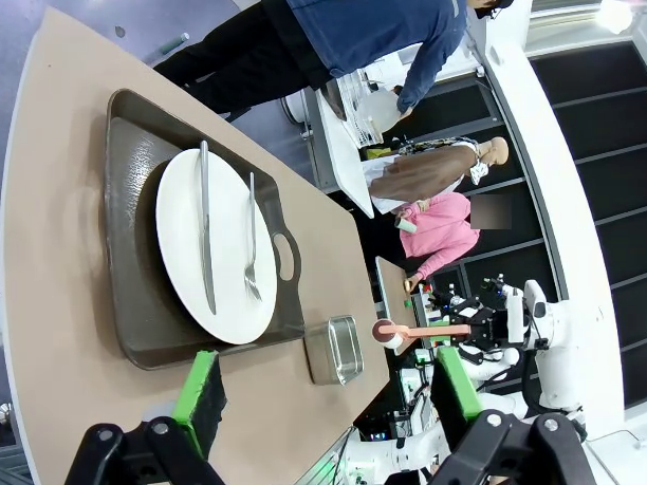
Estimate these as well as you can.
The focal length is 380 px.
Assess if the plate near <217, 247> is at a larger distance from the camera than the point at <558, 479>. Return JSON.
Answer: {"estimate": true}
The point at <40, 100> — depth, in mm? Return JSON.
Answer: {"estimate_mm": 266}
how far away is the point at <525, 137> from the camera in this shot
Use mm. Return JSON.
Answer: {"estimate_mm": 3983}
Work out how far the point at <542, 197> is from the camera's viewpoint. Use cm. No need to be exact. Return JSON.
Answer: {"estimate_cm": 388}
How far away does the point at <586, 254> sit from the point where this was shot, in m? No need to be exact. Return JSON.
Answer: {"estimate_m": 3.62}
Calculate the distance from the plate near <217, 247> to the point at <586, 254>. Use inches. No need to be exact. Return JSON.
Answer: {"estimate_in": 174}
